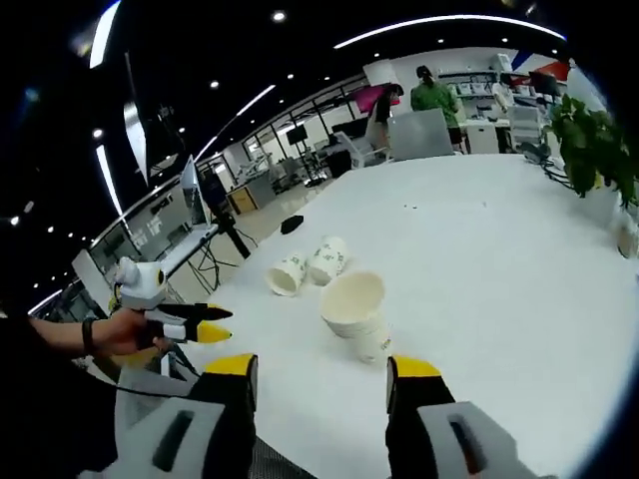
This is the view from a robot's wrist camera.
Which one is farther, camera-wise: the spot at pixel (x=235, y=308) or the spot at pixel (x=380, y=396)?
The spot at pixel (x=235, y=308)
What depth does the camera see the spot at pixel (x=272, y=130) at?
4675 mm
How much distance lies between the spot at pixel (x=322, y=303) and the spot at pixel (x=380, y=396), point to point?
136 mm
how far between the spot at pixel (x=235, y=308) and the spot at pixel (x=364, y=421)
393 mm
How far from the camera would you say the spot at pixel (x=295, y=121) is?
4469 mm
